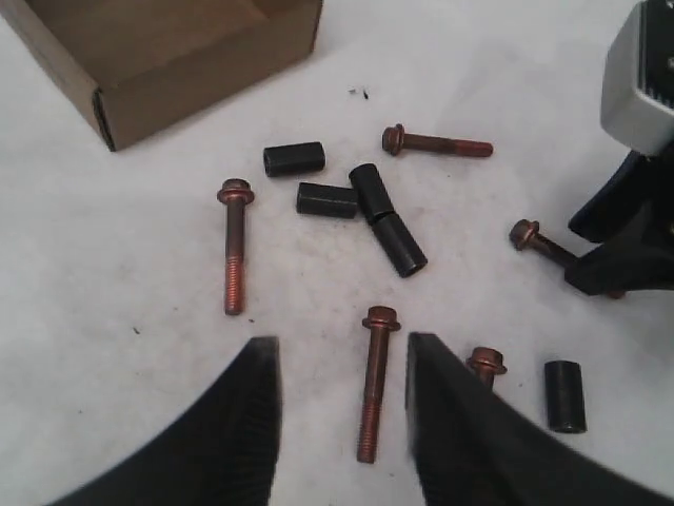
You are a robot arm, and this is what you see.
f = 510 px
What's the distance between the lone sleeve at [563, 395] and the white cloth at [138, 275]?
Options: 41.6 in | 8.6 in | 91.5 in | 18.9 in
Answer: 8.6 in
What would you say the width of the short sleeve at [294, 159] is?
Answer: 0.6 in
Longest side of the short sleeve at [294, 159] — how long?
Options: 0.6 in | 6.2 in | 1.4 in | 2.9 in
Answer: 1.4 in
